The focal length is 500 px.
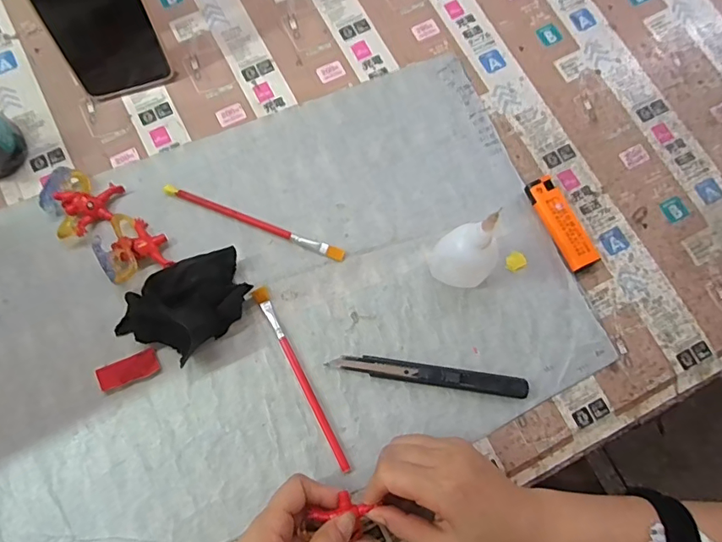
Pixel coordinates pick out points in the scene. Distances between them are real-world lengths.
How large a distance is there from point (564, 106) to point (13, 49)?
1.587 ft

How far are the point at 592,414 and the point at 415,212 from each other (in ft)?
0.678

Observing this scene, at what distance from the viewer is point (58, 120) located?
0.426 m

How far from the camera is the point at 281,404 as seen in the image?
1.185ft

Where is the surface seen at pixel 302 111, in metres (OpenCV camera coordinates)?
(-0.051, -0.136, 0.440)

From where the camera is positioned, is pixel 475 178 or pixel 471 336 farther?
pixel 475 178

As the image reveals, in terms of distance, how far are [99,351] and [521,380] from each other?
0.317m

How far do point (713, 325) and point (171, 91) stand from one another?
483mm

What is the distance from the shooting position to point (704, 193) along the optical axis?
429 mm

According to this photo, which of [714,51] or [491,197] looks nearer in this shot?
[491,197]

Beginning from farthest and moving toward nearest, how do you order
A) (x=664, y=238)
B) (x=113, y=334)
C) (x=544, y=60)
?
(x=544, y=60) → (x=664, y=238) → (x=113, y=334)

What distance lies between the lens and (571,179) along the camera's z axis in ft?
1.412

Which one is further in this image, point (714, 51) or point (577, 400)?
point (714, 51)

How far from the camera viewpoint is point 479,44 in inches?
18.35

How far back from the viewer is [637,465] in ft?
3.333

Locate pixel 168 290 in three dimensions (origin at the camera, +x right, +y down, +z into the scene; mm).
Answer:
(-142, 15, 363)

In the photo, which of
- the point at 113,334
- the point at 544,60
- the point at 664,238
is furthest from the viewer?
the point at 544,60

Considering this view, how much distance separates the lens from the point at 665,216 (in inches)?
16.57

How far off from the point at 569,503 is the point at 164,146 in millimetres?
411

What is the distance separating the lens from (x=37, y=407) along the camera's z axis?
35.1 cm

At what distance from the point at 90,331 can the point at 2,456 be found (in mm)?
104

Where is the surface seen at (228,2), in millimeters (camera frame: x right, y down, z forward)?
(-120, -241, 469)

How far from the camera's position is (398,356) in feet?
1.231
